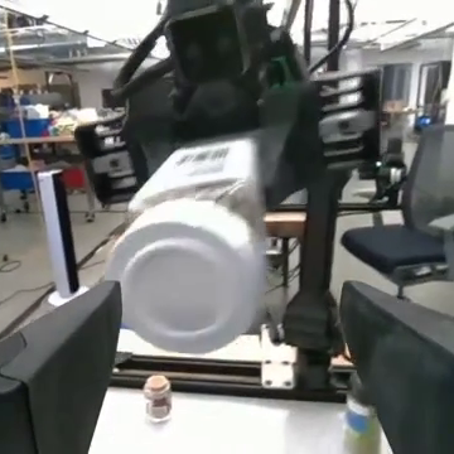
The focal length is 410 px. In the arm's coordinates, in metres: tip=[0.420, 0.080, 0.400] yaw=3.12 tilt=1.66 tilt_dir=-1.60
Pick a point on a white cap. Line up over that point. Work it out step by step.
White cap: at (189, 284)
Where the gripper would land: (236, 301)
Error right in the image ≈ -0.012 m
Error up in the image ≈ 0.000 m
Image right, in the arm's axes = (cos(yaw), sin(yaw)) = (cos(3.12), sin(3.12)) = (-1.000, 0.022)
Image up, in the arm's axes = (-sin(yaw), cos(yaw)) = (-0.022, -1.000)
Move = error right * image right + error up * image up = -0.012 * (-1.000, 0.022) + 0.000 * (-0.022, -1.000) = (0.012, 0.000) m
Goal = tip + move = (0.420, 0.080) + (0.012, 0.000) = (0.432, 0.080) m
Length of the move = sqrt(0.012^2 + 0.000^2) = 0.012 m
Already lined up (within 0.02 m)? 0.012 < 0.02, so yes
